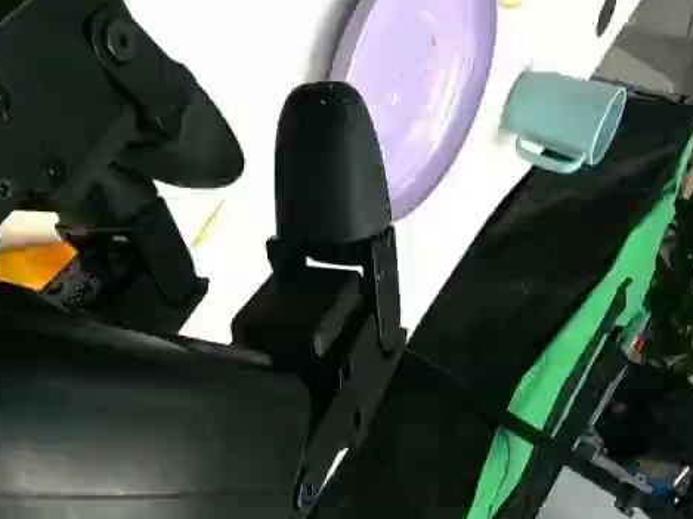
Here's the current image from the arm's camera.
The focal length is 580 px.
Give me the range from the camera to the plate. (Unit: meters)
0.411 m.
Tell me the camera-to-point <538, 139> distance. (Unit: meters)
0.582 m.
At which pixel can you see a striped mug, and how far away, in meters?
Not found.
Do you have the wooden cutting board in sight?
No.
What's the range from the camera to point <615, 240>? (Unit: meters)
0.965 m.
